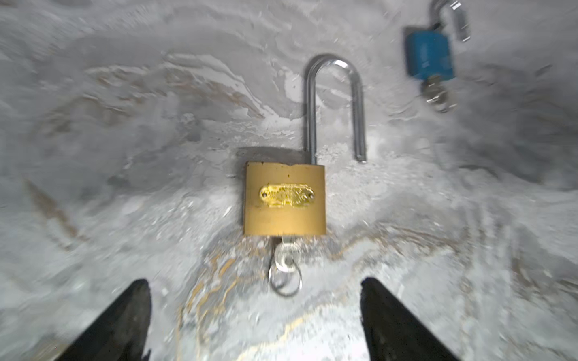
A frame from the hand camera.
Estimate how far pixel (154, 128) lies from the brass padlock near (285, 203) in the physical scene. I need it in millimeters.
About 103 millimetres.
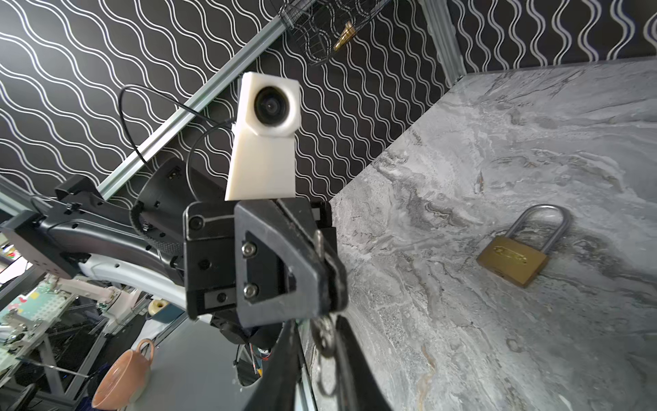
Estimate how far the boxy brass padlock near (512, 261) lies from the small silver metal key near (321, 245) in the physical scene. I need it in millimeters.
About 315 millimetres.
